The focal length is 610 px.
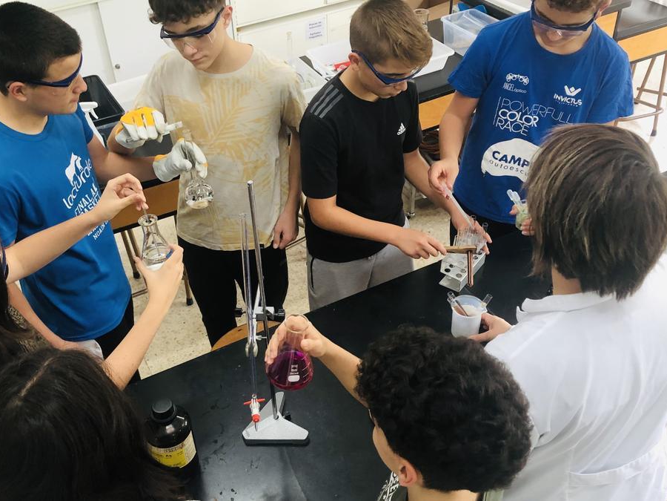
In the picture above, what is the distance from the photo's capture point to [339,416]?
57.7 inches

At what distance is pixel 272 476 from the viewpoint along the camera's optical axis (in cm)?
135

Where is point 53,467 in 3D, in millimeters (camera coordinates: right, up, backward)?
(-392, -303, -844)

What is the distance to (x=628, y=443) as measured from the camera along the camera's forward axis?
120 centimetres

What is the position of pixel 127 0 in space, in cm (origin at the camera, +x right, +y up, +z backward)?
(-127, 154, -373)

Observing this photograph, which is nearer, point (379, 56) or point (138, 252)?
point (379, 56)

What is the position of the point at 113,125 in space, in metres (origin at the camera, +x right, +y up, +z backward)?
(-0.89, 0.50, -2.43)

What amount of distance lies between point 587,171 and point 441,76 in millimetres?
2154

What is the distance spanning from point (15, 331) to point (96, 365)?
1.01 feet

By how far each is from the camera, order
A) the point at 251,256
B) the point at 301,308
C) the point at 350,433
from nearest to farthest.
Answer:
the point at 350,433, the point at 251,256, the point at 301,308

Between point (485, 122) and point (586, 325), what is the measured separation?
3.58 feet

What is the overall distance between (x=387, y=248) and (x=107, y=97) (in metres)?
1.46

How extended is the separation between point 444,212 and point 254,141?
6.57 feet

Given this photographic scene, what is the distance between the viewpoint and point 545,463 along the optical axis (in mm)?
1191

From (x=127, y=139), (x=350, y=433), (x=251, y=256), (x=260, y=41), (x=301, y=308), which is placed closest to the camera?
(x=350, y=433)

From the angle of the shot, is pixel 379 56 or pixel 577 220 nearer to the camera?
pixel 577 220

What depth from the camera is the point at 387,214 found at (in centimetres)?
193

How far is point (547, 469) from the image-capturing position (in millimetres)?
1203

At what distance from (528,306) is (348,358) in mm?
395

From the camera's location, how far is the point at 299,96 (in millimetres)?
1859

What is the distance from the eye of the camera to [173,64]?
5.89ft

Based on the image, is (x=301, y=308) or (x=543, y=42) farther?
(x=301, y=308)

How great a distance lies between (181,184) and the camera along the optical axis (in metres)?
1.93
